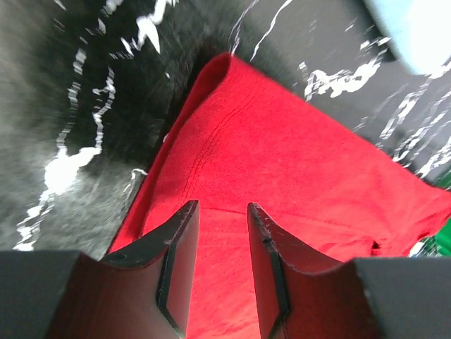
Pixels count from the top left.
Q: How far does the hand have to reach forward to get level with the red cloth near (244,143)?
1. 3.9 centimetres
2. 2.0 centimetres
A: 1. 3.9 centimetres
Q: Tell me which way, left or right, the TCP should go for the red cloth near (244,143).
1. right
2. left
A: 1. right
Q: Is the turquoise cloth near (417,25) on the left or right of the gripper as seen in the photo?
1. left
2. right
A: 2. right
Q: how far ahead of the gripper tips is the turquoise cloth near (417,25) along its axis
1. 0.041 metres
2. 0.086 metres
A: 2. 0.086 metres
